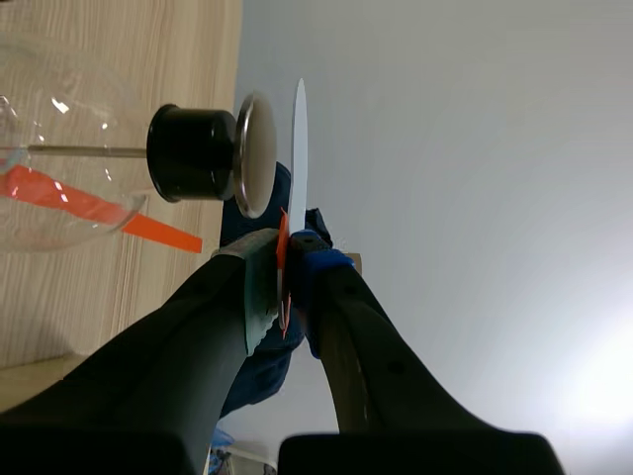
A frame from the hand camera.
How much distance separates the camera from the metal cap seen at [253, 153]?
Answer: 0.140 m
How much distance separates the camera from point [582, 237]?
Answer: 1.077 m
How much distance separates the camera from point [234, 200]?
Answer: 0.591 m
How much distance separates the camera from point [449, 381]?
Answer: 1.478 m
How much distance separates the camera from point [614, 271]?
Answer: 1.122 m
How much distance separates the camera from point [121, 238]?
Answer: 0.316 m
